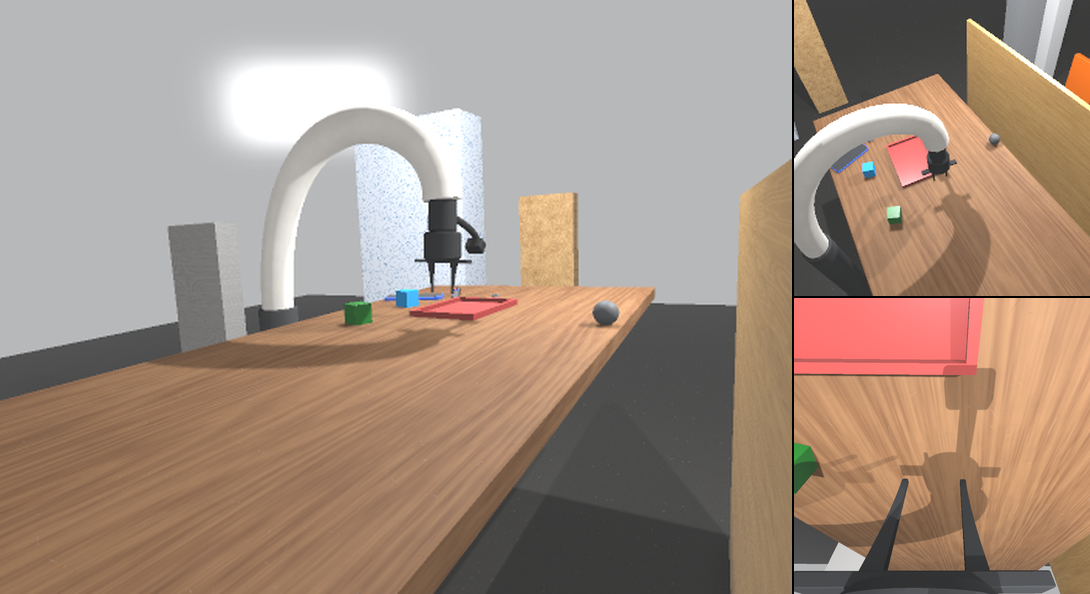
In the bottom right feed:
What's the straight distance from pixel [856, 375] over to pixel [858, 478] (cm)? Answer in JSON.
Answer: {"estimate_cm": 15.4}
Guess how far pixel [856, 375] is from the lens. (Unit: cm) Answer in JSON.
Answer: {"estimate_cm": 13.3}
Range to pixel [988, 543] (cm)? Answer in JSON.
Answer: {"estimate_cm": 40.3}
